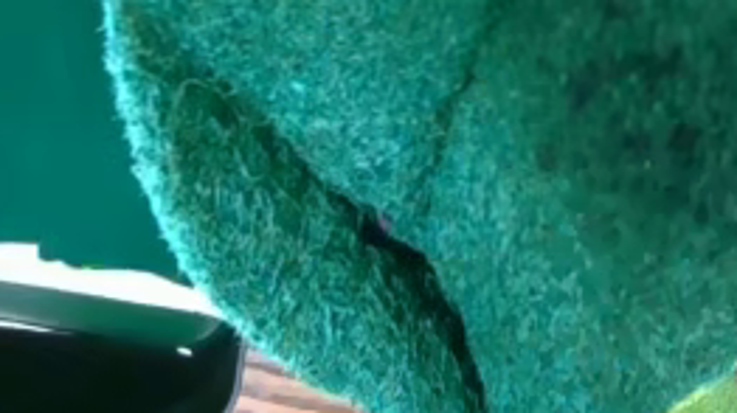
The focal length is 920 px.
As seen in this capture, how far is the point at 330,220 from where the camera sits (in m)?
0.08

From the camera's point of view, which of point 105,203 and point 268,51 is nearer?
point 268,51

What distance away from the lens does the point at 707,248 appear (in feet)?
0.22

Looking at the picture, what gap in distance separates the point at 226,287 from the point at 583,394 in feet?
0.10

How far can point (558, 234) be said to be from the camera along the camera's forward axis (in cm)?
6.9

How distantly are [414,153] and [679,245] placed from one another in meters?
0.02

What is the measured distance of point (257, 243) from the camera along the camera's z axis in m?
0.08

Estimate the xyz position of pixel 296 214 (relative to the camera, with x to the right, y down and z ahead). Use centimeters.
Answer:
(-0.5, 0.1, 7.6)

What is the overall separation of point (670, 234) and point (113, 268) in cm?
21.5

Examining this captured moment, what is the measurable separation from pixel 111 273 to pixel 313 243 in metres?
0.20

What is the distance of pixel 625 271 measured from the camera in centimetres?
6.9

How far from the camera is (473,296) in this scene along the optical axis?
0.07 meters

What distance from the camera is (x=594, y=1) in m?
0.06

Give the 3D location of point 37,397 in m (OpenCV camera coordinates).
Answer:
(-0.080, 0.047, 0.252)

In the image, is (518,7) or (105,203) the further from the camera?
(105,203)

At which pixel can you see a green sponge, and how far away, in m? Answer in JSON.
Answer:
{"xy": [583, 136], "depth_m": 0.066}

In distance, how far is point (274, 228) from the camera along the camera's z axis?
0.08 metres
